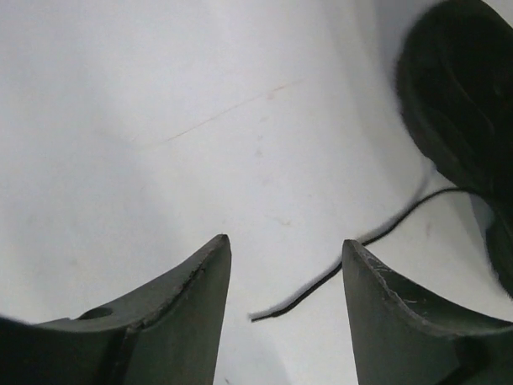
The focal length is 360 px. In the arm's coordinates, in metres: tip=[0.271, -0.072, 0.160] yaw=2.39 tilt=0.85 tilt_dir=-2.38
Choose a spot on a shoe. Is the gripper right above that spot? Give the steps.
Shoe: at (494, 125)
Going straight down, the gripper lands at: (271, 217)
Offset right in the image ≈ 0.149 m
Offset up in the image ≈ 0.066 m
Image right, in the arm's axes = (cos(yaw), sin(yaw)) = (cos(2.39), sin(2.39)) = (-0.731, 0.683)
Image up, in the arm's axes = (-sin(yaw), cos(yaw)) = (-0.683, -0.731)
Move = offset right · image right + offset up · image up = 0.149 · (-0.731, 0.683) + 0.066 · (-0.683, -0.731) = (-0.154, 0.054) m
Target = tip + move = (0.271, -0.072) + (-0.154, 0.054) = (0.117, -0.018) m
Distance to move = √((-0.154)² + 0.054²) = 0.163 m
Lined up (within 0.02 m)? 0.163 ≥ 0.02, so no
